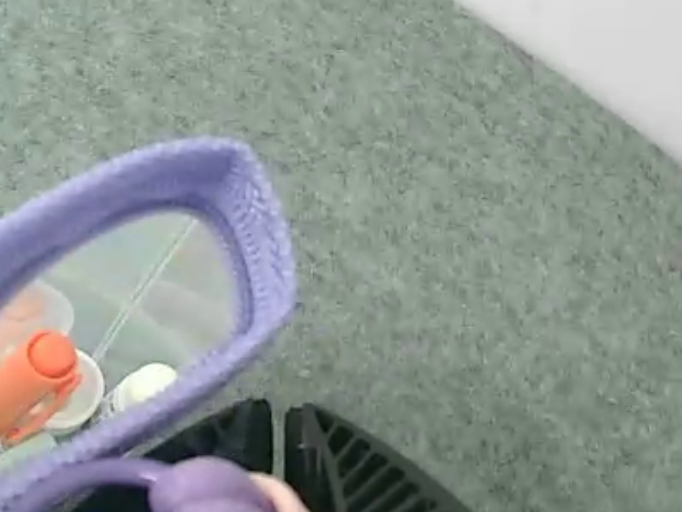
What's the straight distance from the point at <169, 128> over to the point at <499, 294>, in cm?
16.4 centimetres
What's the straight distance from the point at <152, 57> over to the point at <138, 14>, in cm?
2.4 centimetres
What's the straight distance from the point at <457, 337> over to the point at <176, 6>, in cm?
20.3 centimetres
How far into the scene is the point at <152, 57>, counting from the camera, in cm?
35.6 centimetres
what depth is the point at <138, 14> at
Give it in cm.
36.4 centimetres
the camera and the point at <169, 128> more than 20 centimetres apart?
yes
